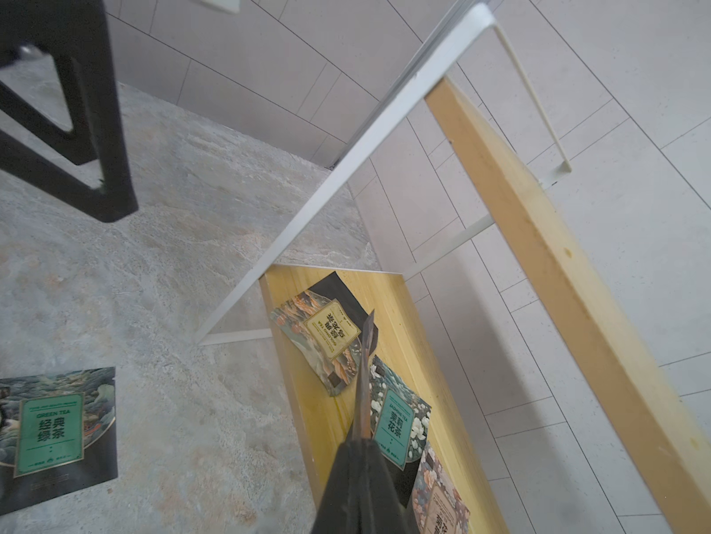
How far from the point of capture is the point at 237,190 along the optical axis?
0.51 meters

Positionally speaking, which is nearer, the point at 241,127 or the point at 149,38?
the point at 149,38

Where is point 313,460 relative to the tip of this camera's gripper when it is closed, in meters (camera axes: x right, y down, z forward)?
(-0.028, 0.064, 0.100)

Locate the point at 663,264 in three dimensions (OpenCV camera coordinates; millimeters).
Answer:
(407, -2, 395)

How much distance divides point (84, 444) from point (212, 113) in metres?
0.55

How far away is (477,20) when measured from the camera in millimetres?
128

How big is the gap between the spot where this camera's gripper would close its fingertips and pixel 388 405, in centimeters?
17.1

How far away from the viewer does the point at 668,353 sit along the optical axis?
0.38m

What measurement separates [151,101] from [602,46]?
698mm

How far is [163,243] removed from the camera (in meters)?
0.38

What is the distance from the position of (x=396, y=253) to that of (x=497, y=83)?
1.155ft

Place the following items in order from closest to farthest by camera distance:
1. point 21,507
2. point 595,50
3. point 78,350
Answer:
point 21,507 < point 78,350 < point 595,50

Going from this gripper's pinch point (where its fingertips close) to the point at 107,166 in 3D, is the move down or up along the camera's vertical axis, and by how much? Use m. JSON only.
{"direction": "up", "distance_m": 0.095}

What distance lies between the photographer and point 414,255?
25.75 inches

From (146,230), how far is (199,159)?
169 millimetres

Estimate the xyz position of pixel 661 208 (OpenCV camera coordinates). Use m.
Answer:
(0.408, -0.072, 0.402)

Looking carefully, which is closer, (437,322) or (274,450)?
(274,450)

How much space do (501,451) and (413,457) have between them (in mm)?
365

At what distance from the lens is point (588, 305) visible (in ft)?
0.34

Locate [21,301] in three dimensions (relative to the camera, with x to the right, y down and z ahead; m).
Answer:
(-0.296, 0.029, 0.264)

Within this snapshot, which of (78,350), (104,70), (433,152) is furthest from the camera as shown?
(433,152)

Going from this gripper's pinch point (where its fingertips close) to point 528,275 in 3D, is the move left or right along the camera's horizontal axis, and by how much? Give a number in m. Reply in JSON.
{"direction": "right", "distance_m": 0.063}

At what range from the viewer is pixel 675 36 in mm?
410

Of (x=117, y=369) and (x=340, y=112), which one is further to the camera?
(x=340, y=112)

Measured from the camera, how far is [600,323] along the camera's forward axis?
0.338 feet

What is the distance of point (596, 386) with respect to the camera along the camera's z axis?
9.4 centimetres

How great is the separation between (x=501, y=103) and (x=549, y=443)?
54.7 cm
